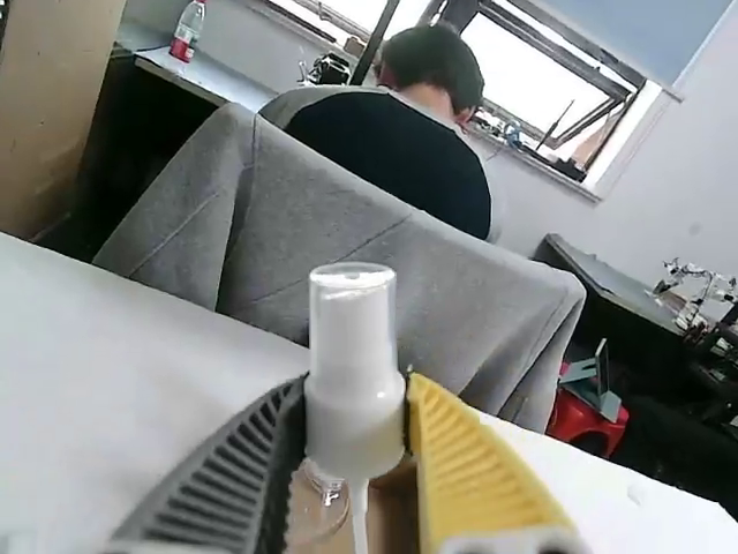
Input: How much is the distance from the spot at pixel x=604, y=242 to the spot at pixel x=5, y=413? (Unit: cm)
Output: It's about 284.1 centimeters.
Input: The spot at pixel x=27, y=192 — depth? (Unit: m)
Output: Depth: 0.980 meters.
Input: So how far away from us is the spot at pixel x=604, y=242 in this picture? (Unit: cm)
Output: Approximately 274.3 centimeters.
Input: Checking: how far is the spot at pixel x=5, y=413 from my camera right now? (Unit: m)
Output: About 0.319 meters.
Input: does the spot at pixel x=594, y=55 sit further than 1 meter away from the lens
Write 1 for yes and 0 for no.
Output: 1
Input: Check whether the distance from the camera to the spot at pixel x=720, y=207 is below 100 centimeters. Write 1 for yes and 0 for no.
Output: 0
